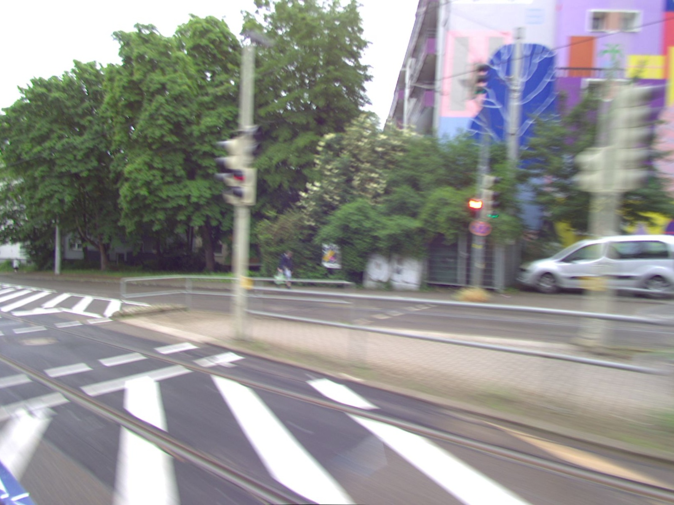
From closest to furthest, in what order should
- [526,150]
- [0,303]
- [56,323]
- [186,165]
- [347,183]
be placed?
1. [56,323]
2. [0,303]
3. [526,150]
4. [347,183]
5. [186,165]

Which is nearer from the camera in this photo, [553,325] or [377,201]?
[553,325]

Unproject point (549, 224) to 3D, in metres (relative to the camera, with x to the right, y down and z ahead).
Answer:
(9.01, -1.16, 18.20)

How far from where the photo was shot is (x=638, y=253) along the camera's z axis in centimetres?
1226

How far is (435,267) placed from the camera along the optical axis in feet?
52.5

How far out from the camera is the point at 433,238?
1623 centimetres

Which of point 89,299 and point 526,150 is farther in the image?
point 526,150

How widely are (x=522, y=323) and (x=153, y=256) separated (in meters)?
49.2

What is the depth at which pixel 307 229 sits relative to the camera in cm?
1908

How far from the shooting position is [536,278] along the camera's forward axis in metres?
13.9

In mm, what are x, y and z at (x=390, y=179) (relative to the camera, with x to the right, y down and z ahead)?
(2215, -2953, 17488)

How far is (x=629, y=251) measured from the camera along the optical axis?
491 inches

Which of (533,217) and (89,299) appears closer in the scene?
(89,299)

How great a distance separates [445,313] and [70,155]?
97.6 feet

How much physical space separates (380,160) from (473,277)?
6.32 meters

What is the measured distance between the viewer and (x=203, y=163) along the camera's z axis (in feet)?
81.1

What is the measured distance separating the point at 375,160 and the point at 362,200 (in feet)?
8.52

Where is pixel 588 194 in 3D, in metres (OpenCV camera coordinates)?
(8.13, -1.82, 13.94)

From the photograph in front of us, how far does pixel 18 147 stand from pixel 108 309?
91.9 ft

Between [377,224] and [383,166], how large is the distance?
2841 millimetres

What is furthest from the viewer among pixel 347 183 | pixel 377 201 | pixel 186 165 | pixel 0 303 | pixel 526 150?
pixel 186 165

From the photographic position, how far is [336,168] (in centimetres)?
1876

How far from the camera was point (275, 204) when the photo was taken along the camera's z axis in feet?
83.1
